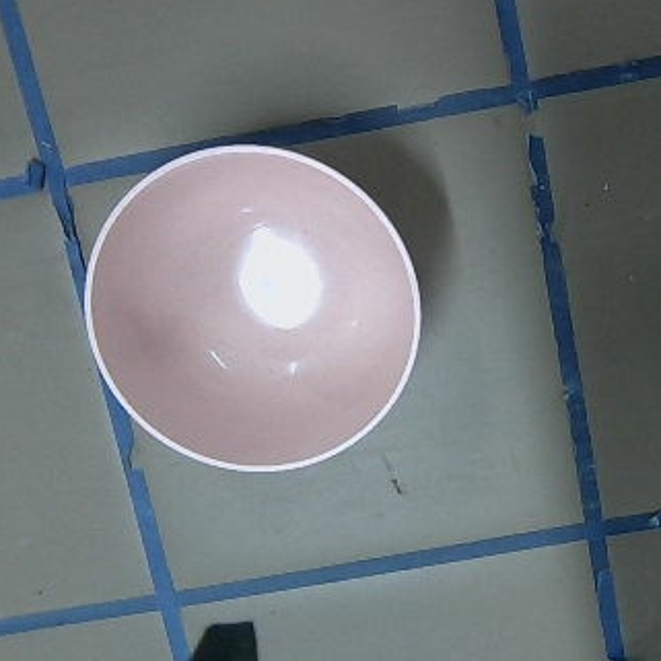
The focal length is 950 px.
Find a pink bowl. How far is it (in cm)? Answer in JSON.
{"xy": [252, 291], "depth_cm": 48.2}
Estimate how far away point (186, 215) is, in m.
0.453
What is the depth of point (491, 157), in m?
0.476
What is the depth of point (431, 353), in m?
0.497
